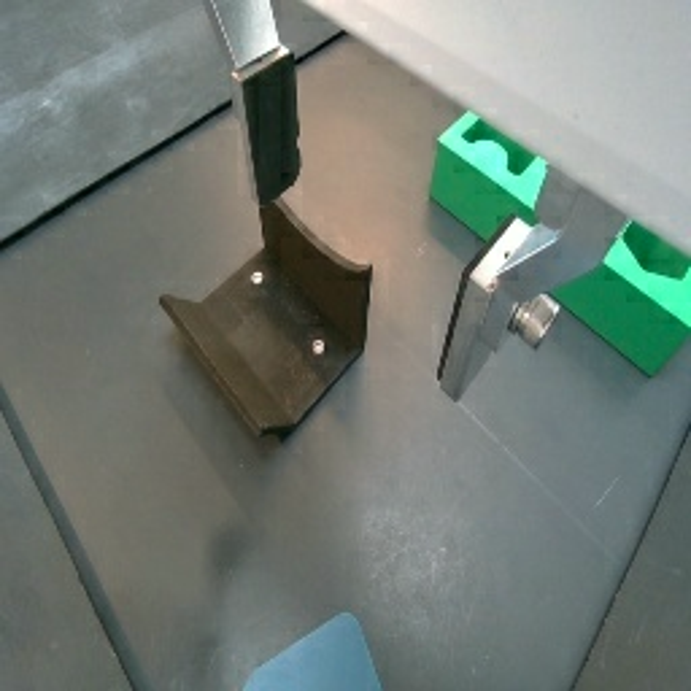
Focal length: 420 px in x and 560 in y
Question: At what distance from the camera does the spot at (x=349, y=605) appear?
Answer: 26.3 cm

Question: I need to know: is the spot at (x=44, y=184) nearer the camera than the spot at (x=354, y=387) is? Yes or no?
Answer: no

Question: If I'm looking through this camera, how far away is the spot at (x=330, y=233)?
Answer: 40.3 cm

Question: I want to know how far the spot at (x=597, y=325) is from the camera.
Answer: 35.1 cm

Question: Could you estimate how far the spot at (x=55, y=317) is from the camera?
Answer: 35.5 cm

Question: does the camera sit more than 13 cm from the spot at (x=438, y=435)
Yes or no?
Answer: yes

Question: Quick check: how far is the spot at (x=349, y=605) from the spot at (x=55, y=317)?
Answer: 30.0 cm

